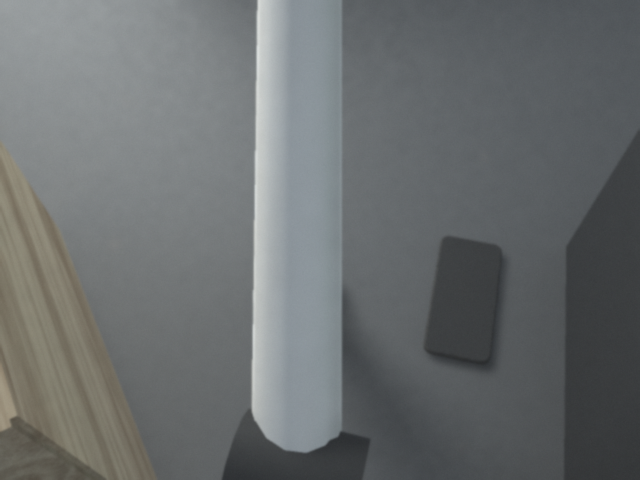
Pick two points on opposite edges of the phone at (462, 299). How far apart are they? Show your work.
Physical span ≈ 7.0 cm
Edge pixels: (431, 294), (495, 305)
Apparent span = √((495 - 431)² + (305 - 294)²) = 65 px
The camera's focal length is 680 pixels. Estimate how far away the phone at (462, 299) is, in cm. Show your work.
Depth = focal length × physical span / apparent span = 680 × 7.0 / 65 = 73.2 cm
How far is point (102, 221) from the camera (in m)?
0.807
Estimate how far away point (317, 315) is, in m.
0.298
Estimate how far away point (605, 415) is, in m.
0.572
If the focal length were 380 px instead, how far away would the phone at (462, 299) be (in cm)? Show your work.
Depth = focal length × physical span / apparent span = 380 × 7.0 / 65 = 40.9 cm
